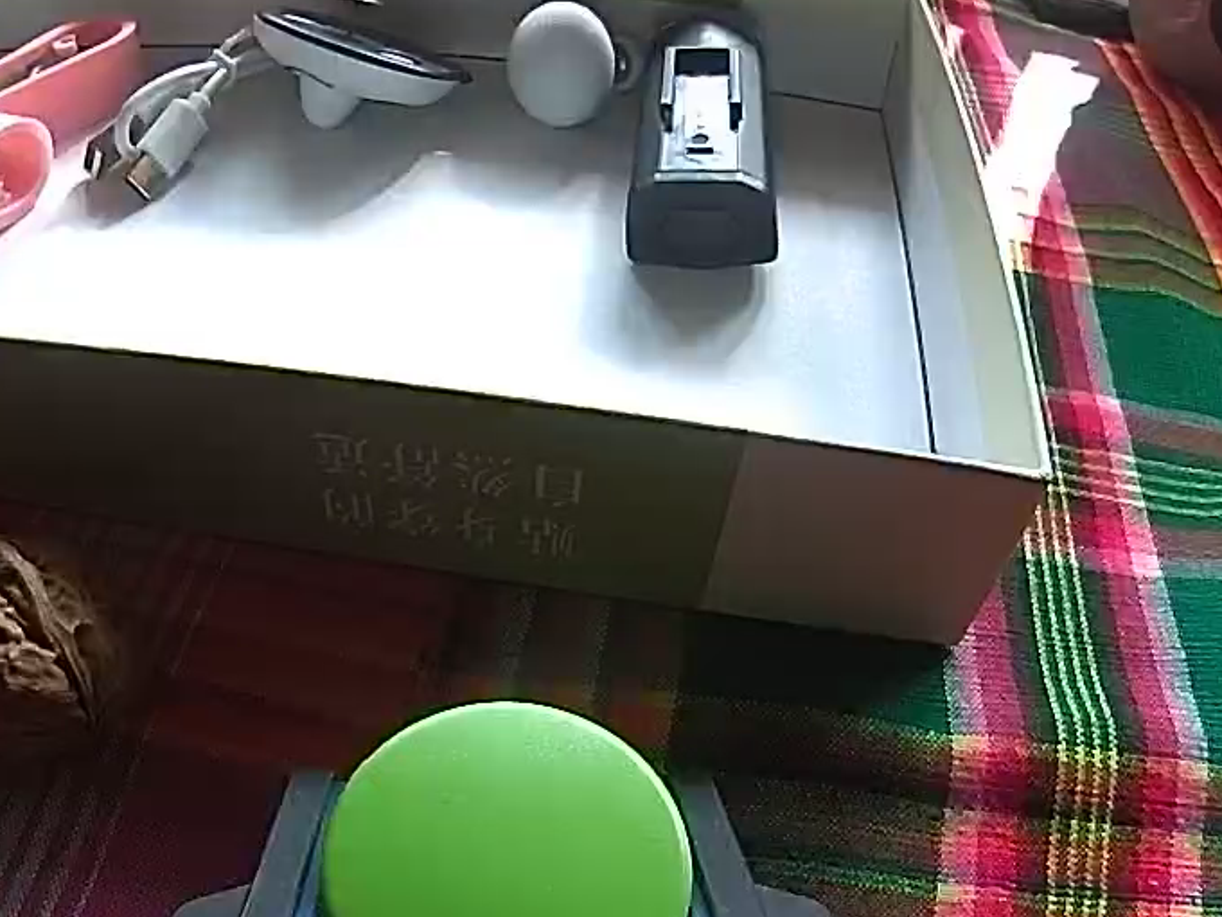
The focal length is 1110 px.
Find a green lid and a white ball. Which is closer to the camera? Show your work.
Green lid: at (511, 869), depth ≈ 9.3 cm
White ball: at (561, 58), depth ≈ 20.7 cm
Depths: 9.3 < 20.7
Closer: green lid
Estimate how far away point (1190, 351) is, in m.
0.185
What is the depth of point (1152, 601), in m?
0.147
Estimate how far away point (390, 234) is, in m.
0.199
